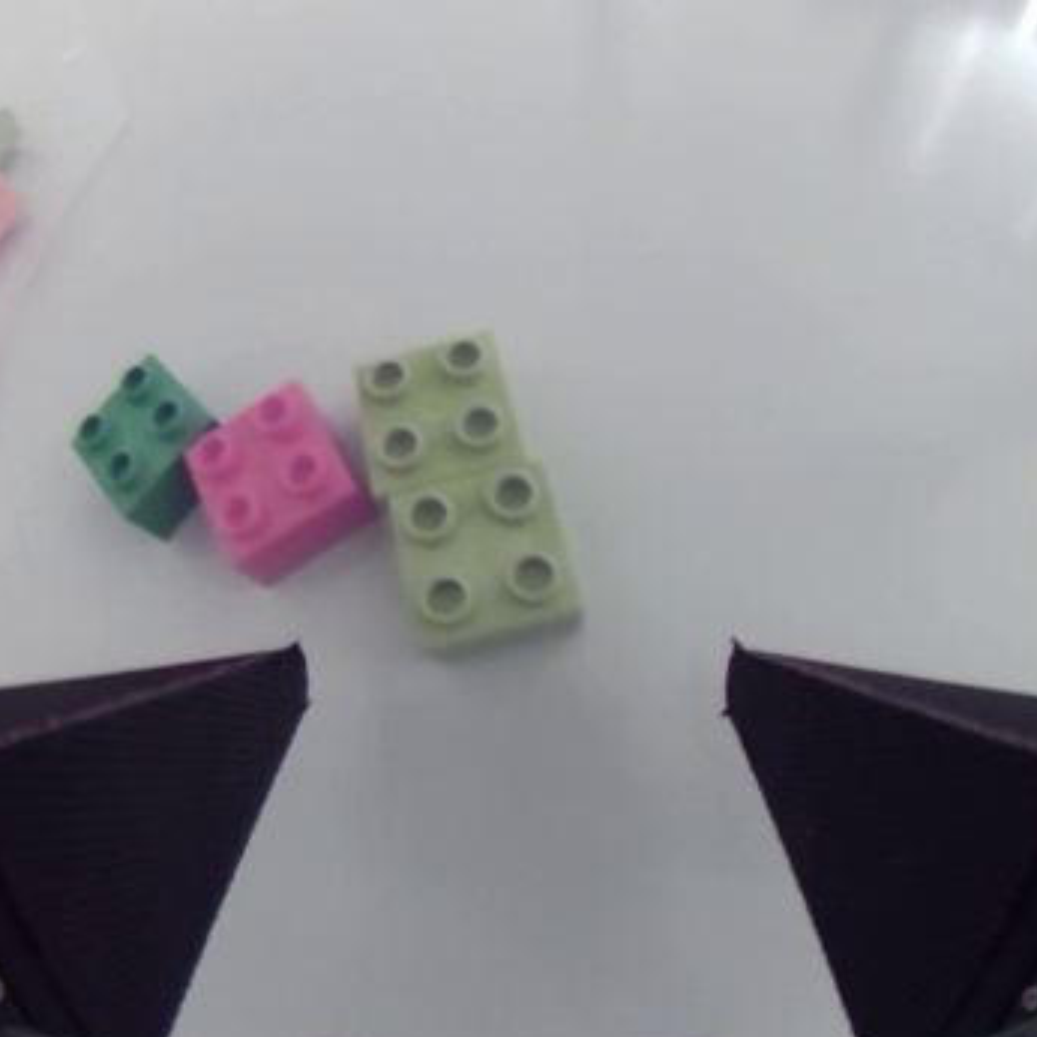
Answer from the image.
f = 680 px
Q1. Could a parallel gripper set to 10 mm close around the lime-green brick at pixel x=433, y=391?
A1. no

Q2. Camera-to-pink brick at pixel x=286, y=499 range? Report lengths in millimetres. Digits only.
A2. 132

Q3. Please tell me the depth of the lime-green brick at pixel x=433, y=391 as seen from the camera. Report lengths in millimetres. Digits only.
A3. 137

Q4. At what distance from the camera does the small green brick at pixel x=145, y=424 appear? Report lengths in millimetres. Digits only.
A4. 141

